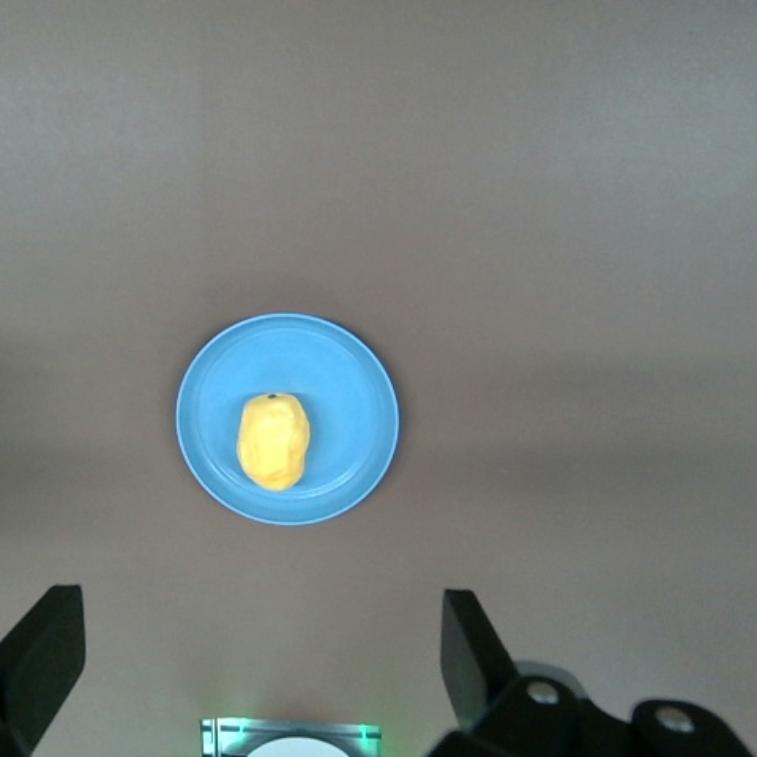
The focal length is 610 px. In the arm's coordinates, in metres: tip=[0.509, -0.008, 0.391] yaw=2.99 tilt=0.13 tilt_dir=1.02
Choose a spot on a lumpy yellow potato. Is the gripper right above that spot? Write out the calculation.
Lumpy yellow potato: at (275, 434)
Spot straight below the gripper: (314, 344)
Offset right in the image ≈ -0.032 m
Offset up in the image ≈ -0.069 m
Image right, in the arm's axes = (cos(yaw), sin(yaw)) = (cos(2.99), sin(2.99)) = (-0.989, 0.151)
Image up, in the arm's axes = (-sin(yaw), cos(yaw)) = (-0.151, -0.989)
Move = offset right × image right + offset up × image up = -0.032 × (-0.989, 0.151) + (-0.069) × (-0.151, -0.989) = (0.042, 0.063) m
New position = tip + move = (0.509, -0.008) + (0.042, 0.063) = (0.551, 0.055) m
Length of the move = √(0.042² + 0.063²) = 0.076 m
Lined up (within 0.02 m)? 0.076 ≥ 0.02, so no
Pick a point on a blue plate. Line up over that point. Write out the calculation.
Blue plate: at (295, 354)
Spot straight below the gripper: (314, 344)
Offset right in the image ≈ -0.017 m
Offset up in the image ≈ -0.009 m
Image right, in the arm's axes = (cos(yaw), sin(yaw)) = (cos(2.99), sin(2.99)) = (-0.989, 0.151)
Image up, in the arm's axes = (-sin(yaw), cos(yaw)) = (-0.151, -0.989)
Move = offset right × image right + offset up × image up = -0.017 × (-0.989, 0.151) + (-0.009) × (-0.151, -0.989) = (0.018, 0.006) m
New position = tip + move = (0.509, -0.008) + (0.018, 0.006) = (0.527, -0.002) m
Length of the move = √(0.018² + 0.006²) = 0.019 m
Already lined up (within 0.02 m)? 0.019 < 0.02, so yes
